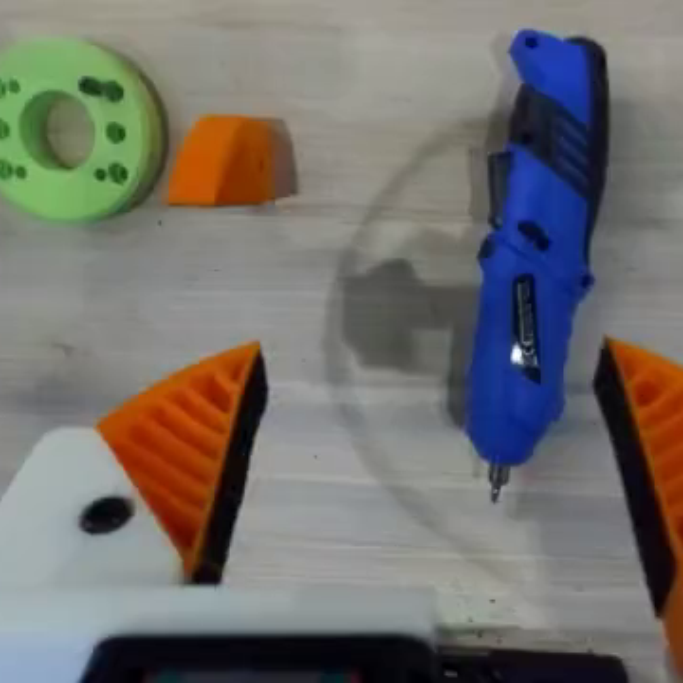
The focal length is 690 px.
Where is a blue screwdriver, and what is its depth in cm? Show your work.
Position in the image: (549, 164)
Endpoints: (511, 467), (562, 39)
Size in the image = sqrt((562 - 511)**2 + (467 - 39)**2) = 431 px
Physical size ~ 19.8 cm
Distance from the camera = focal length * physical size / size in the image = 690 * 19.8 / 431 = 31.7 cm
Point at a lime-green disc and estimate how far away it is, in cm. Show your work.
Position in the image: (52, 67)
Endpoints: (67, 40), (67, 219)
Size in the image = 219 - 40 = 179 px
Physical size ~ 8.4 cm
Distance from the camera = focal length * physical size / size in the image = 690 * 8.4 / 179 = 32.4 cm
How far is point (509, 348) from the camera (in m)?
0.32
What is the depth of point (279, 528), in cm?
39.4
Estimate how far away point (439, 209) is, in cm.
35.4
